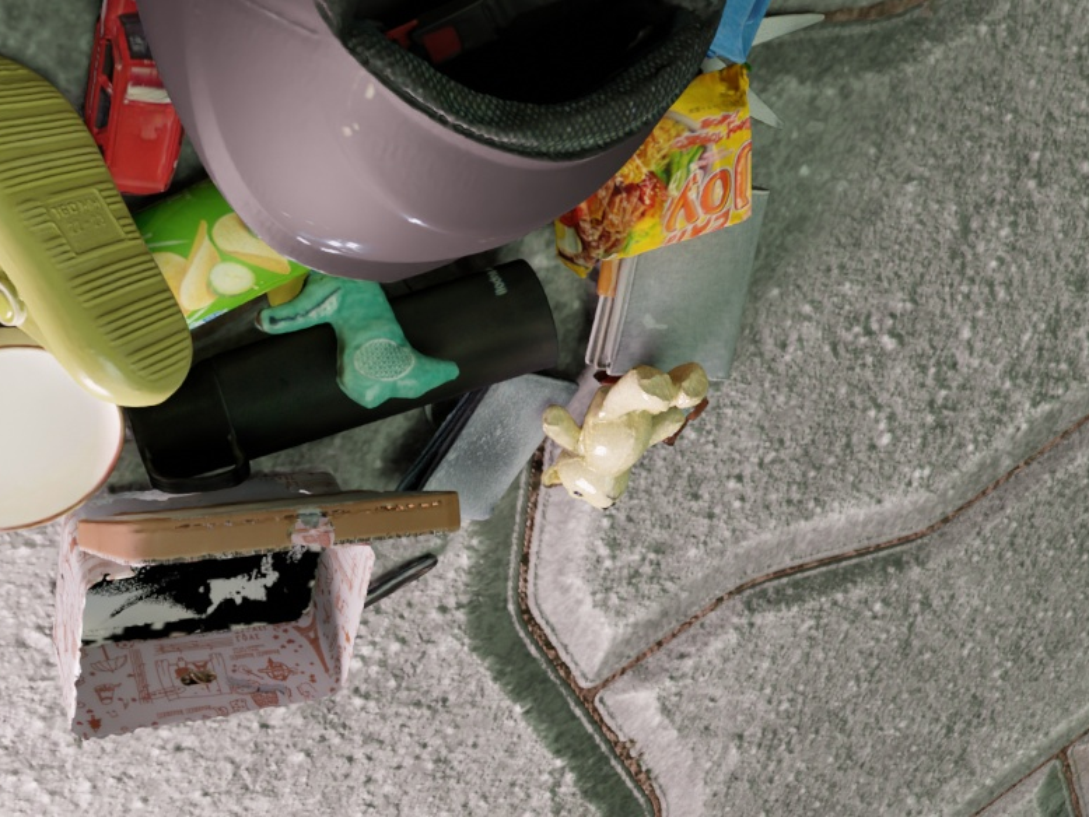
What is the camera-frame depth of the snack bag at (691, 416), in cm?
88.4
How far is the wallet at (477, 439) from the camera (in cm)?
83.4
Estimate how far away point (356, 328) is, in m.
0.68
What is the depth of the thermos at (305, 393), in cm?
73.3
